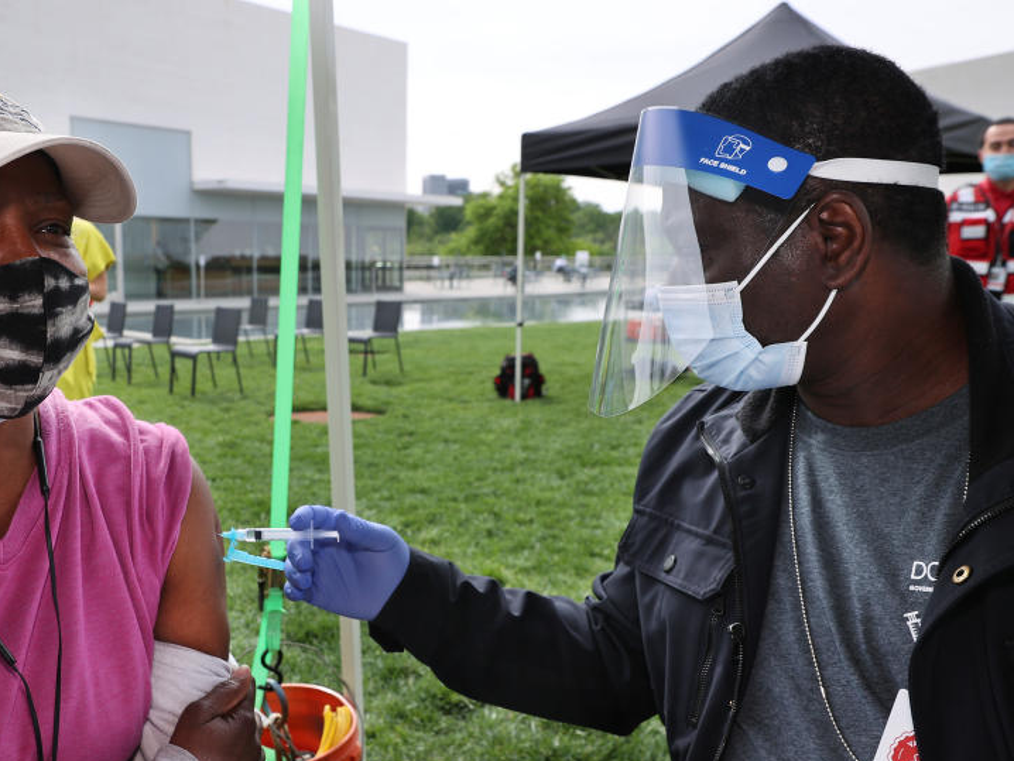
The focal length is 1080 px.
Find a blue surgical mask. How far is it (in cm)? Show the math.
Location: (728, 333)
Endpoints: (646, 305), (802, 363)
Size in the image = √((802 - 646)² + (363 - 305)²) = 166 px
Real size ≈ 12.5 cm
Distance from the camera = focal length × real size / size in the image = 1080 × 12.5 / 166 = 81.3 cm
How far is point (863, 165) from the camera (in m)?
0.762
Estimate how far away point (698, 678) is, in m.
0.824
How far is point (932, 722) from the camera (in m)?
0.702
